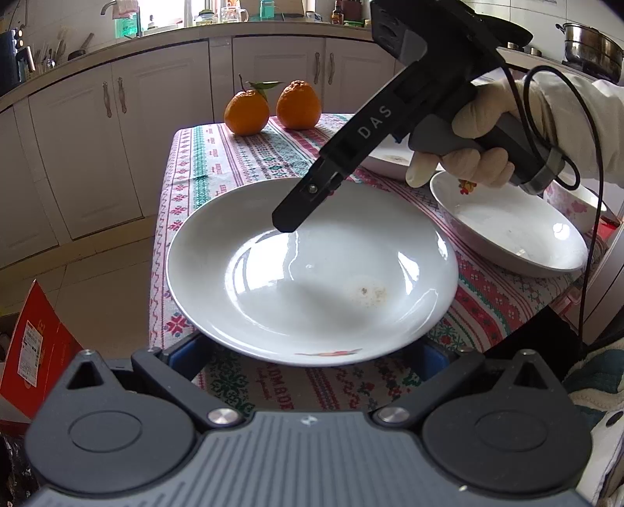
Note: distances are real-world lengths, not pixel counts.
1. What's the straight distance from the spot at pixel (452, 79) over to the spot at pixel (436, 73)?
The straight-line distance between the spot at pixel (452, 79) and the spot at pixel (436, 73) is 0.016 m.
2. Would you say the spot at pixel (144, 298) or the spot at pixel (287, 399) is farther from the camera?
From the camera's viewpoint, the farther of the spot at pixel (144, 298) and the spot at pixel (287, 399) is the spot at pixel (144, 298).
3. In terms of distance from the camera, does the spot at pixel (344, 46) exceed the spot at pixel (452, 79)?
Yep.
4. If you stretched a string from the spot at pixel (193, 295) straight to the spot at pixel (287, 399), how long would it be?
The distance from the spot at pixel (193, 295) to the spot at pixel (287, 399) is 0.072 m.
